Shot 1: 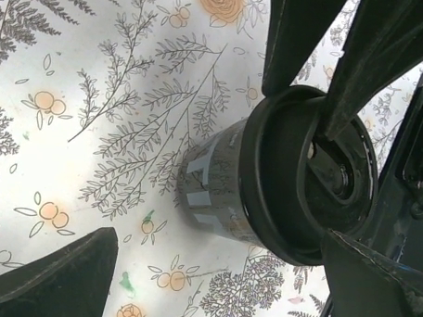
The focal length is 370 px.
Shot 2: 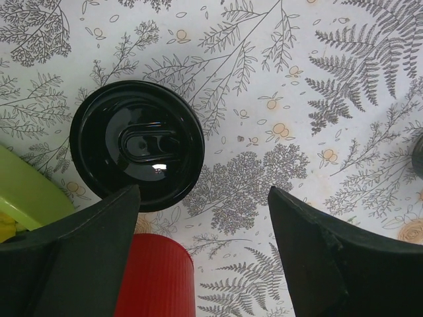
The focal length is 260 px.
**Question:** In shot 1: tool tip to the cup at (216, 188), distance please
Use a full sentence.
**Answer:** Measured from the fingertips, the cup at (216, 188) is 4.0 cm away.

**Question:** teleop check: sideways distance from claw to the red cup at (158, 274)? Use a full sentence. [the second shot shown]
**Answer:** The horizontal offset in the image from the tool tip to the red cup at (158, 274) is 4.1 cm left.

